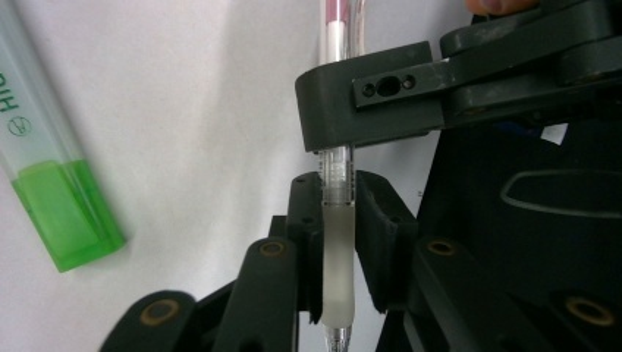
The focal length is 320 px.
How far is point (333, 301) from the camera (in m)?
0.092
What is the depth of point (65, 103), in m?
0.131
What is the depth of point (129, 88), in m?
0.136
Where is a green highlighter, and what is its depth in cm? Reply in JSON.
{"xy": [44, 165], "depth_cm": 11.9}
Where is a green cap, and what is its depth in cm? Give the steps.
Location: (55, 187)
Edge pixels: (44, 164), (91, 258)
Span in pixels = √((91 − 44)² + (258 − 164)²) = 105 px
Real span ≈ 4.0 cm
Distance = focal length × real span ÷ span in pixels = 320 × 4.0 ÷ 105 = 12.2 cm
